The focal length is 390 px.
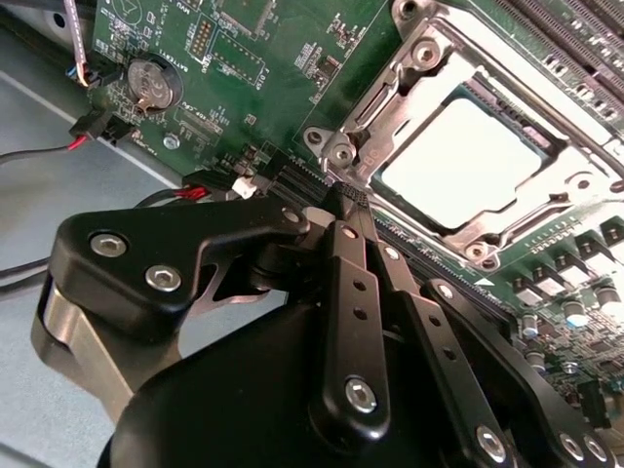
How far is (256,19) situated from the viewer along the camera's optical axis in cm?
13.1

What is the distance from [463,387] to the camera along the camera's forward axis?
7.5 centimetres

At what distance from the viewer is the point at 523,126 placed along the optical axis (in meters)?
0.126

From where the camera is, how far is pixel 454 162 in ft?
0.442

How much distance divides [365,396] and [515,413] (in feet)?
0.158

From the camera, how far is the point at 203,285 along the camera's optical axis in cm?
9.7

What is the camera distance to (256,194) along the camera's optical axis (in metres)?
0.163

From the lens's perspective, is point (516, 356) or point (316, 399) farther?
point (516, 356)

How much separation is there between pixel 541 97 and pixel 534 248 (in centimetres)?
6.5

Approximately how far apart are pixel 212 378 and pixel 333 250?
54 mm

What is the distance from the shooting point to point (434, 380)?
76 mm

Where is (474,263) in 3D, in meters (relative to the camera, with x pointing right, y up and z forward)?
(0.072, -0.014, 0.171)

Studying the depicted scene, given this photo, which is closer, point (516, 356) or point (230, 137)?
point (516, 356)

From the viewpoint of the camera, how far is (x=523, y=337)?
0.606 ft

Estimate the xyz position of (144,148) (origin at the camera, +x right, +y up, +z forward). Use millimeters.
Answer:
(-81, 40, 187)

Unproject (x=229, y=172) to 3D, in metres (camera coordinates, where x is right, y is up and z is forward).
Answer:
(-0.038, 0.028, 0.180)

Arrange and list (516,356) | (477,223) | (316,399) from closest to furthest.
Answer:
(316,399) < (516,356) < (477,223)

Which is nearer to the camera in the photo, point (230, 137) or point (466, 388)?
point (466, 388)

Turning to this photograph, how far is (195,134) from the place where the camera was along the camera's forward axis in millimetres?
172

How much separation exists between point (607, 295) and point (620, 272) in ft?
0.036

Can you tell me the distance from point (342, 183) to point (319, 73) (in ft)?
0.139

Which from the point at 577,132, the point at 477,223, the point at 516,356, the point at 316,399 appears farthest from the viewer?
the point at 477,223

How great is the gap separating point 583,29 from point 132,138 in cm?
18.0
